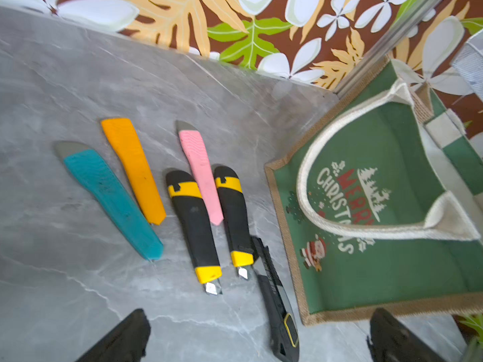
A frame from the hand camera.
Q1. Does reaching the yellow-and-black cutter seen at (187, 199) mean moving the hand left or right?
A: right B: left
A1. B: left

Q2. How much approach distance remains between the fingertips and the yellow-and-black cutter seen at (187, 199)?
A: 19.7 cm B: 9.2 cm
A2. A: 19.7 cm

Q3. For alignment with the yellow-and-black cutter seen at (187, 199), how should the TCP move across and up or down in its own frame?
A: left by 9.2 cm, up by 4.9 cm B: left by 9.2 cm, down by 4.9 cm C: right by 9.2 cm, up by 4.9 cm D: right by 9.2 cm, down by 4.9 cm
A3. B: left by 9.2 cm, down by 4.9 cm

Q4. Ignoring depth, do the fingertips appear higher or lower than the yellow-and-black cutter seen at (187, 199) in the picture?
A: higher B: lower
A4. B: lower

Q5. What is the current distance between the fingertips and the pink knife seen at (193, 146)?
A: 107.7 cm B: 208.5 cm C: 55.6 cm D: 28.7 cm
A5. D: 28.7 cm

